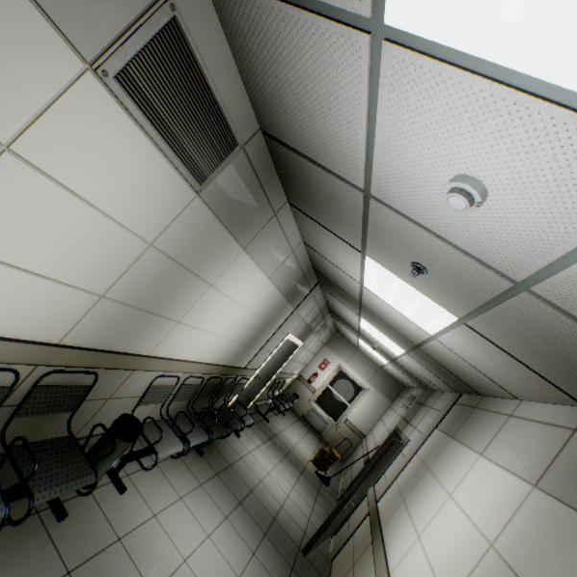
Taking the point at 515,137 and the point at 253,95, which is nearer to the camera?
the point at 515,137

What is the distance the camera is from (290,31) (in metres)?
1.32

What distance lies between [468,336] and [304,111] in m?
2.30

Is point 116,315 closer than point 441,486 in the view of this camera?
Yes

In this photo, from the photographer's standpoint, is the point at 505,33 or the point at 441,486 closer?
the point at 505,33

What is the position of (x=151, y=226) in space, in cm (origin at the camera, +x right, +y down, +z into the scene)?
(-95, -43, 213)

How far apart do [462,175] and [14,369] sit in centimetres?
277

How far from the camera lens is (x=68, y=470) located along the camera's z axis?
89.2 inches

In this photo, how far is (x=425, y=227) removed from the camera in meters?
1.86

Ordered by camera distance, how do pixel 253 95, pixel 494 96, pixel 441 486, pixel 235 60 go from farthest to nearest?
1. pixel 441 486
2. pixel 253 95
3. pixel 235 60
4. pixel 494 96

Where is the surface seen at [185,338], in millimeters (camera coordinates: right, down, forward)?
(-1154, 553, 3452)

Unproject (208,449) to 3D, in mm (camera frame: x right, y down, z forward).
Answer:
(-1270, 2550, 4928)

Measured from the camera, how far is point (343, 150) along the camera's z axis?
177cm

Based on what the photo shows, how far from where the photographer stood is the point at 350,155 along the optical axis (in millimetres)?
1766

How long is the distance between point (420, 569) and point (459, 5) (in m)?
3.69

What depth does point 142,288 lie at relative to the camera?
244cm

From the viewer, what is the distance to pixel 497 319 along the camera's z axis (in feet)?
7.00

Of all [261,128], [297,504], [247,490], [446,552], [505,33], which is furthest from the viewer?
[297,504]

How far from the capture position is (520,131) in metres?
1.00

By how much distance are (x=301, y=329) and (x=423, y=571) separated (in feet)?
16.5

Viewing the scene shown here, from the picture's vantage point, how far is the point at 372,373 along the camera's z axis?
434 inches

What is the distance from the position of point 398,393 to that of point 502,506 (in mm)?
8852

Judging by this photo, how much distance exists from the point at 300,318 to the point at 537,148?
5.81 m
